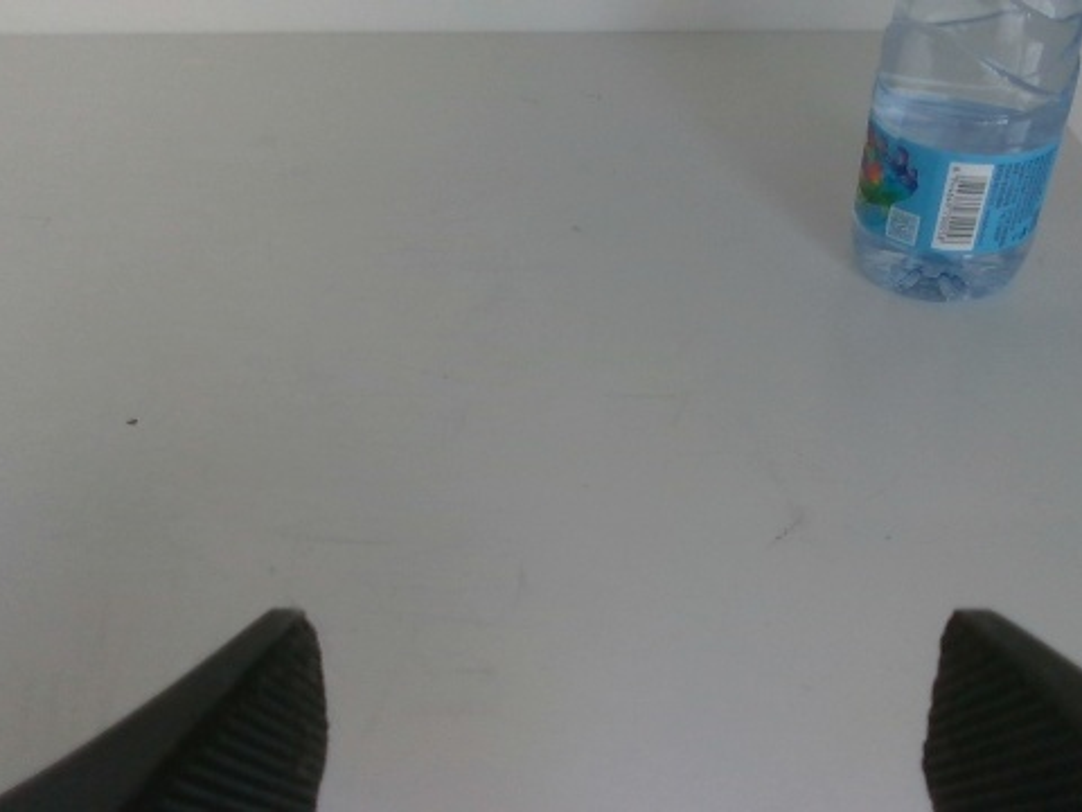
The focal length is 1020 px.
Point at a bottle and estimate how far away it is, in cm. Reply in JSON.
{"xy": [974, 82], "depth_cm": 32.2}
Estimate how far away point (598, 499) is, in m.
0.307
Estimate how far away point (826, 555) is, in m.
0.288
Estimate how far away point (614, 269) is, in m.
0.401
